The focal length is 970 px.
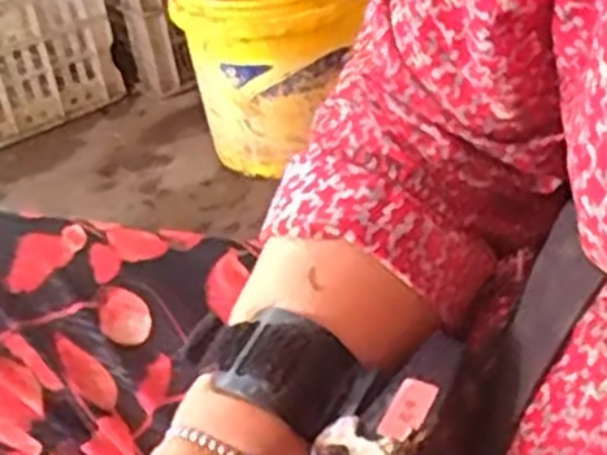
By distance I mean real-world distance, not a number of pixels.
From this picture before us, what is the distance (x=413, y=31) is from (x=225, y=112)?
1.011 meters

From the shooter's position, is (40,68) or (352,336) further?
(40,68)

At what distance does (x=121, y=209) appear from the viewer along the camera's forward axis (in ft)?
5.209

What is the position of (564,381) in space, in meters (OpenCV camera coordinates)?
(0.085, 0.050, 0.312)

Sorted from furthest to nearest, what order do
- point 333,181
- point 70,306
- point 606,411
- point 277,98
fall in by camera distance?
point 277,98 > point 70,306 > point 333,181 > point 606,411

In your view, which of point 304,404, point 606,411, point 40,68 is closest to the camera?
point 606,411

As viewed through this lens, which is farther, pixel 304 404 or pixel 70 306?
pixel 70 306

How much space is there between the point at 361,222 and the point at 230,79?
0.983m

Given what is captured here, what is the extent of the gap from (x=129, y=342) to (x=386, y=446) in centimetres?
17.6

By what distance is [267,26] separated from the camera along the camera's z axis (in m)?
1.214

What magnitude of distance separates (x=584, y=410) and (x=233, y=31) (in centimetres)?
100.1

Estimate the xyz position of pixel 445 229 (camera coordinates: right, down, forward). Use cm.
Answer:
(5.2, 0.1, 35.4)

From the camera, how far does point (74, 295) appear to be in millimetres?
460

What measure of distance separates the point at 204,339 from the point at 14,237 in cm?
17.2

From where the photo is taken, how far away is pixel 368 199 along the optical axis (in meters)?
0.351

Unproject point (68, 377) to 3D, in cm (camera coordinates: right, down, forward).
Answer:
(-10.4, 6.7, 43.7)

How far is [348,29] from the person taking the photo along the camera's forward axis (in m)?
1.245

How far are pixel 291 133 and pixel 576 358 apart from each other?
1023 mm

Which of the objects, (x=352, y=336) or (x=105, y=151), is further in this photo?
(x=105, y=151)

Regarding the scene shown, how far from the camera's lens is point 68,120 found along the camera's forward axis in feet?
5.417

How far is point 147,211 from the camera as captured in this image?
157.6 cm

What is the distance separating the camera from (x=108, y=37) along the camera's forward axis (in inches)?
64.33

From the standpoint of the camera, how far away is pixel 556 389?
0.314 metres
